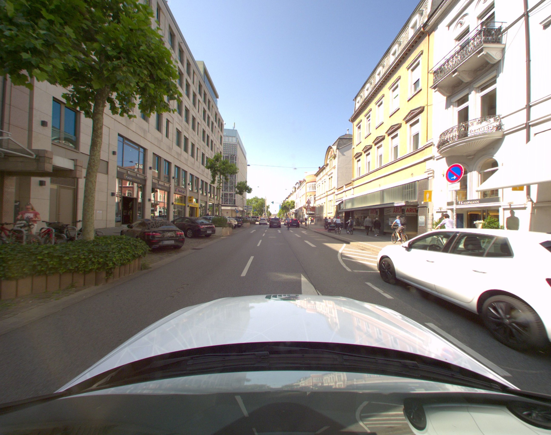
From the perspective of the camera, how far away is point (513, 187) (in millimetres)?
8179

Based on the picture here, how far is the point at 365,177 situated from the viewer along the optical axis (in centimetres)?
2357

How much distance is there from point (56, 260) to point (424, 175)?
1784cm

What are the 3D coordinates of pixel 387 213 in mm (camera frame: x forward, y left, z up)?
(18694, -9808, 218)

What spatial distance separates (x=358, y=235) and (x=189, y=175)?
2581 centimetres

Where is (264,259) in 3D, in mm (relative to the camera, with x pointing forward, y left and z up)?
(7614, 550, -1576)

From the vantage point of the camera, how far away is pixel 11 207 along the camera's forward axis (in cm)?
1020

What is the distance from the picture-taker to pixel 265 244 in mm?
11991

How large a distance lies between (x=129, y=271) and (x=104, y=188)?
14169mm

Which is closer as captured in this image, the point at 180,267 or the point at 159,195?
the point at 180,267

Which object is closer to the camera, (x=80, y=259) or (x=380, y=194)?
(x=80, y=259)

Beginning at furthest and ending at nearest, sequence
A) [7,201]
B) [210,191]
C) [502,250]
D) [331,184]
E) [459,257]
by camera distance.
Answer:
[210,191], [331,184], [7,201], [459,257], [502,250]

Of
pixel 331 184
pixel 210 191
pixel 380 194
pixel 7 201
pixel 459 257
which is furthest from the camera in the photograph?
pixel 210 191

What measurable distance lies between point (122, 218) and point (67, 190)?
15719 mm

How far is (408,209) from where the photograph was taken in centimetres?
1607

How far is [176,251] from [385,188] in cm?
1769

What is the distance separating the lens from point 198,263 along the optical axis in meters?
7.04

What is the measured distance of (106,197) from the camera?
16.1m

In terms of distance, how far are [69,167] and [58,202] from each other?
4.60m

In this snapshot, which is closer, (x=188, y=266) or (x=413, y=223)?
(x=188, y=266)

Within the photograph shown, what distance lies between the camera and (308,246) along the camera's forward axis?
11.2 meters

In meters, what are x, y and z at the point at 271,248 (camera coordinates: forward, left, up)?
(10.43, 0.37, -1.59)

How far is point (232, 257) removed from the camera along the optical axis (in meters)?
8.09
